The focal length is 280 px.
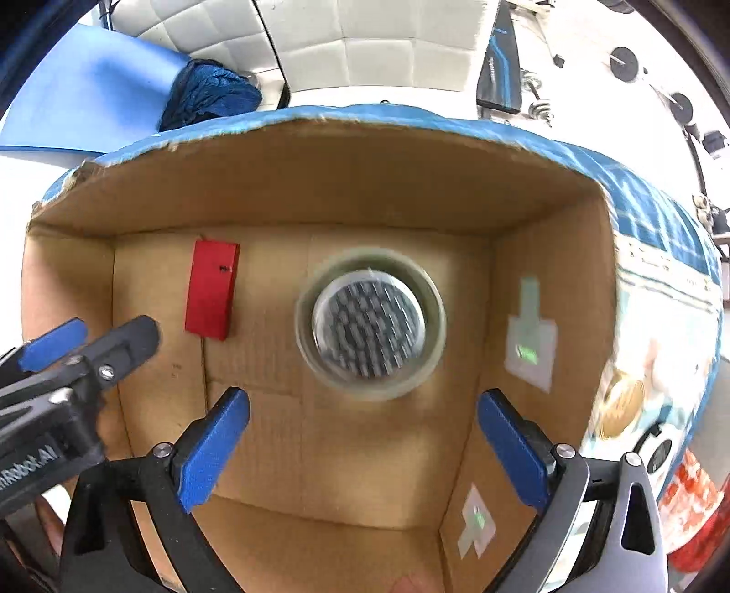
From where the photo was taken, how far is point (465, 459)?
6.78 inches

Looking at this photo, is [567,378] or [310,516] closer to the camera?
[567,378]

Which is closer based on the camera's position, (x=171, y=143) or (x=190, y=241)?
(x=171, y=143)

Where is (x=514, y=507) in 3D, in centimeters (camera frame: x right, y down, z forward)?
(7.5, 9.7, 9.8)

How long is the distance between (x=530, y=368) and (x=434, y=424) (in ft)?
0.29

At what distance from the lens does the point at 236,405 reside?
97mm

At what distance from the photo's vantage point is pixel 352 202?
0.13 m

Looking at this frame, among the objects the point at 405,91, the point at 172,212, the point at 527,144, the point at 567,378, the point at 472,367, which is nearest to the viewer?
the point at 527,144

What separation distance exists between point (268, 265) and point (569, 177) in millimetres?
173

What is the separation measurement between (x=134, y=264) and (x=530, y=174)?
277 mm

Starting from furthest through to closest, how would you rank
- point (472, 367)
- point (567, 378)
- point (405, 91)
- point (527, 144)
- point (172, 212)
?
1. point (405, 91)
2. point (472, 367)
3. point (172, 212)
4. point (567, 378)
5. point (527, 144)

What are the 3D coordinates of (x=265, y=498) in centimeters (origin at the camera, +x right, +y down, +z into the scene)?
(-8.4, 16.3, 19.3)

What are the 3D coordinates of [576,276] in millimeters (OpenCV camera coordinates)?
(82, -13, 84)

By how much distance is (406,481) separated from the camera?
184 mm

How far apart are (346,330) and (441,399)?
0.325 ft

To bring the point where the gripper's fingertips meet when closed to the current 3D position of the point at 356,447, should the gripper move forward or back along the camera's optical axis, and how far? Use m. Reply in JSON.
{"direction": "forward", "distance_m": 0.055}

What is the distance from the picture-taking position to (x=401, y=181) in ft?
0.33

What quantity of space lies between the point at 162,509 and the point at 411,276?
120mm

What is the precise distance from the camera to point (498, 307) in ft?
0.51

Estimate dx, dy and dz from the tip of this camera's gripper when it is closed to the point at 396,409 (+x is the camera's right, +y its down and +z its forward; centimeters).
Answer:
(2.2, 3.0, 5.0)

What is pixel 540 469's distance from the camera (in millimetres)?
59

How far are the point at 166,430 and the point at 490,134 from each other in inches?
11.82

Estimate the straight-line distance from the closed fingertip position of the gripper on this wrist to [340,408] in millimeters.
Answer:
63

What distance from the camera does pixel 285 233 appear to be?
175 millimetres

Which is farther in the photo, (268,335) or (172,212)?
(268,335)

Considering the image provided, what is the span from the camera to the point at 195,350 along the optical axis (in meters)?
0.19

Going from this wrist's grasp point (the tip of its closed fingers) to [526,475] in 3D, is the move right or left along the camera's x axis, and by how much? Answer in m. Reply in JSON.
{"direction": "right", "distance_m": 0.050}
